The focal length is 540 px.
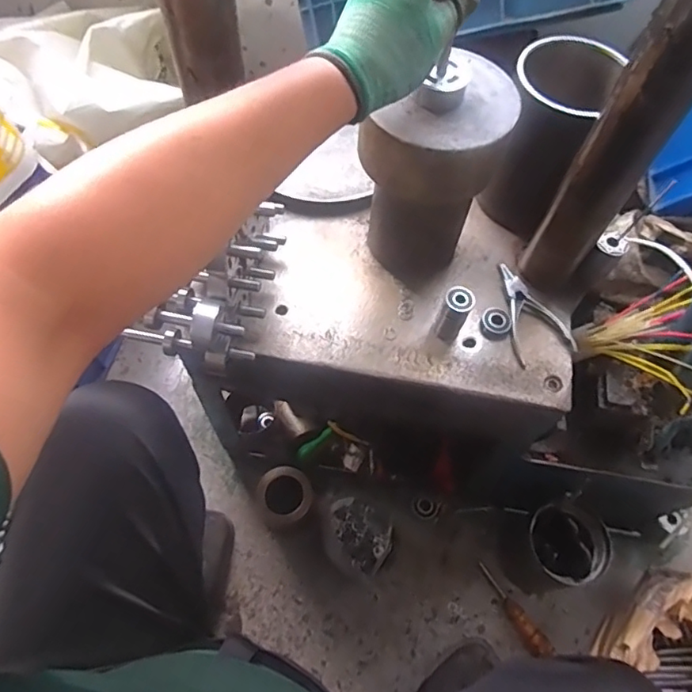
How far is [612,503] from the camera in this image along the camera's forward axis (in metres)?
1.008

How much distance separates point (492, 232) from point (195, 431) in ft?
2.121

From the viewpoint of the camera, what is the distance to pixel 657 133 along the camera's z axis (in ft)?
1.508

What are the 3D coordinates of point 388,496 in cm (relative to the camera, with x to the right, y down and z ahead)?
(7.6, 27.1, 96.5)

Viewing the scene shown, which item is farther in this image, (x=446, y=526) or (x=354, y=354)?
(x=446, y=526)

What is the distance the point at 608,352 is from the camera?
71.2 cm

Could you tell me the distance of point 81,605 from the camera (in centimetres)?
50.9

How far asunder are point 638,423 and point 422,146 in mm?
482

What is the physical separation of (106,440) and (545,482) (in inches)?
29.05

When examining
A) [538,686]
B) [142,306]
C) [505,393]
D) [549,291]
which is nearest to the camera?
[142,306]

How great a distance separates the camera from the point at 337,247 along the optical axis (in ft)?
2.270

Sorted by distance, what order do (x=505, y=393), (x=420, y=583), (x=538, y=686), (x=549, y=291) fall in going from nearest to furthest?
(x=538, y=686) → (x=505, y=393) → (x=549, y=291) → (x=420, y=583)

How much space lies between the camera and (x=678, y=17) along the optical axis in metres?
0.389

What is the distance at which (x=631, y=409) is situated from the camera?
699 mm

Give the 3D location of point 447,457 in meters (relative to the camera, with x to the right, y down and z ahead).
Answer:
(0.179, 0.195, 0.942)

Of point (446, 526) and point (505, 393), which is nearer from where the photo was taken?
point (505, 393)

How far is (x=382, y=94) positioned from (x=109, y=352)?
840mm

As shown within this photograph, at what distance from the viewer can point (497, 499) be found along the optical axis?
3.145ft

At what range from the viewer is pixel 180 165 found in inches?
12.33

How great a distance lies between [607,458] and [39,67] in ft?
3.574

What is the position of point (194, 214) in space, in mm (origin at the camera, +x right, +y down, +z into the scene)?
(-93, -80, 329)

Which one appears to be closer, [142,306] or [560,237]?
[142,306]
